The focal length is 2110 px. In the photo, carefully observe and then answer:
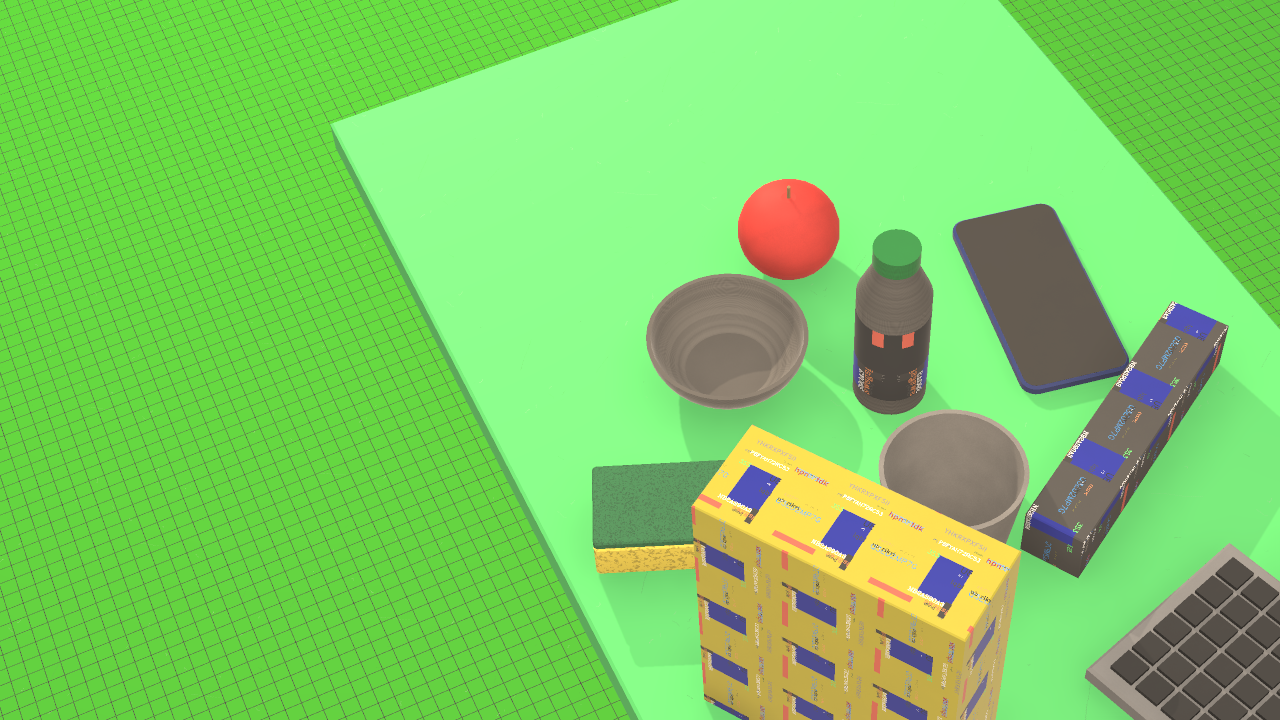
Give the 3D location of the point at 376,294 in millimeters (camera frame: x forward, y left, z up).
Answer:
(2498, 312, 78)

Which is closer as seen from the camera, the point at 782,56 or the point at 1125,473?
the point at 1125,473

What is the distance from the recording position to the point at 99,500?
7.660ft

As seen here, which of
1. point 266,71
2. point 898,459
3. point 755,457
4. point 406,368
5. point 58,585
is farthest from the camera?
point 266,71

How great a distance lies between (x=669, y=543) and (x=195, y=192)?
1.480 metres

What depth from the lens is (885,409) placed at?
1.378 m

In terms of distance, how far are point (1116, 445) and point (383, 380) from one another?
1.257 metres

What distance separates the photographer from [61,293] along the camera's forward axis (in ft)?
8.293

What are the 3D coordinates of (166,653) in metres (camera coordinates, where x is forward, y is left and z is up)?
(2.207, 0.496, -0.307)

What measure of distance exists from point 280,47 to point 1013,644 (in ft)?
5.763

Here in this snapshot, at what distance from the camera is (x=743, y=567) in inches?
43.84

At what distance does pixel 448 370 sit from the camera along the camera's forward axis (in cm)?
242.1

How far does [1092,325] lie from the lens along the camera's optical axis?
1408mm

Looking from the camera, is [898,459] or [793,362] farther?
[793,362]

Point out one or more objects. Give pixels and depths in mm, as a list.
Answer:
- phone (1039, 299): 1424 mm
- box (843, 595): 1075 mm

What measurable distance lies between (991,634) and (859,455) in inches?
11.29

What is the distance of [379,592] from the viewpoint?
2.239 meters

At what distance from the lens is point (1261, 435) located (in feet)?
4.445
